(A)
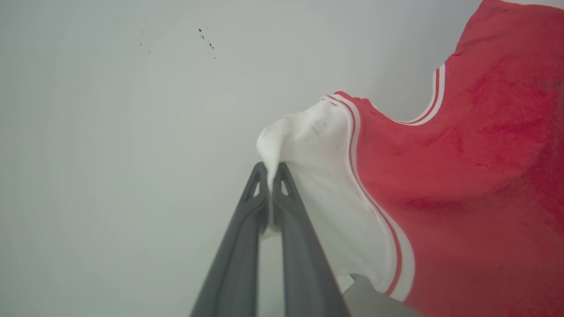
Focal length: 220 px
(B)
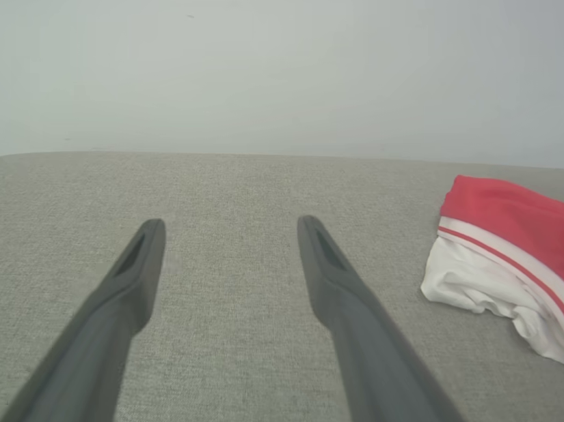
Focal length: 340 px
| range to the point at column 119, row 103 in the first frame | 37.0 cm. |
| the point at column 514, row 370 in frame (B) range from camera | 21.4 cm. |
